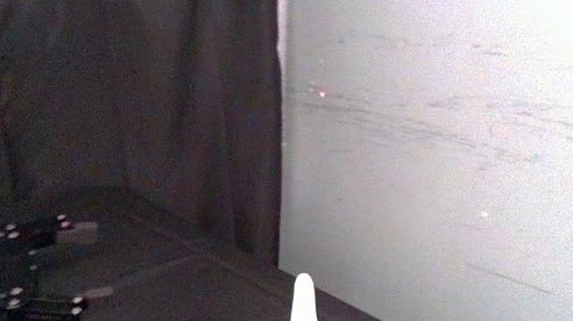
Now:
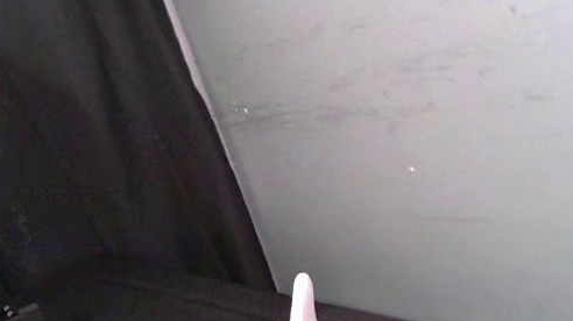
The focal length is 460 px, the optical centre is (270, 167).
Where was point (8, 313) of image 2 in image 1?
[63, 223]
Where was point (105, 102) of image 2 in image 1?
[183, 34]
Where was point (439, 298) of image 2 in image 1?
out of view
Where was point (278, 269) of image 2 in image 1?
[290, 264]
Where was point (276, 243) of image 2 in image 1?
[295, 238]
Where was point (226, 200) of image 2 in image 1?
[264, 178]
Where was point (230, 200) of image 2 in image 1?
[268, 179]
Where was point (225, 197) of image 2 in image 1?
[265, 174]
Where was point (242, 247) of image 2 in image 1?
[262, 230]
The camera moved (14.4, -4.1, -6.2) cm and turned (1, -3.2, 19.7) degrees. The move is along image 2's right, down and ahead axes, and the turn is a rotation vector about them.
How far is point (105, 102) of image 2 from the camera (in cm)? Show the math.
Match in image 1: (183, 34)
Lens distortion: small
Corrected for the turn = (183, 34) rotated by (-1, 3.2, -19.7) degrees = (172, 76)
Parallax in x = 172 - 105 = 67 px
Pixels from centre = 172 - 270 = -98 px
Depth = (focal length * move right - pixels from centre * move ahead) / parallax = (460 * 14.4 - (-98) * (-6.2)) / 67 = (6624 - 607.6) / 67 = 6016.4 / 67 = 89.8 cm
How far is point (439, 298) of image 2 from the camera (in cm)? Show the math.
Match in image 1: out of view, so can't triangulate
Estimated depth: about 82.0 cm
